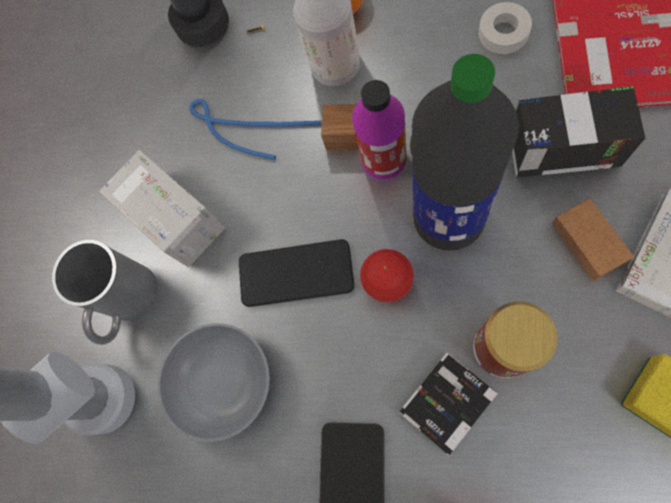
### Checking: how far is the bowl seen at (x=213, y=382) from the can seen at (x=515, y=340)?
35.6 centimetres

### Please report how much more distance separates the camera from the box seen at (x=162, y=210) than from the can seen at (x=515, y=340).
14.0 centimetres

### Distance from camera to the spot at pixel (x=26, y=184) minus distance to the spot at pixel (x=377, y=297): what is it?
15.2 centimetres

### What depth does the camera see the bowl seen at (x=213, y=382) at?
67.5 centimetres

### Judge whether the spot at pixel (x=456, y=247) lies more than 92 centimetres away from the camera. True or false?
False

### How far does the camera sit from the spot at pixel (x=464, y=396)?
60.7 centimetres

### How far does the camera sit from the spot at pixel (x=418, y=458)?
62.4 centimetres

